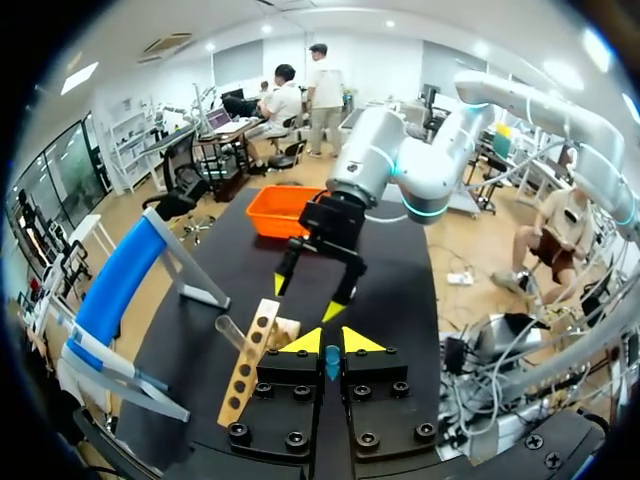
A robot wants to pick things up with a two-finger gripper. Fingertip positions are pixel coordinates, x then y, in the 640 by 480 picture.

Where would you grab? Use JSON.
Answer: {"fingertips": [[221, 344], [243, 322]]}

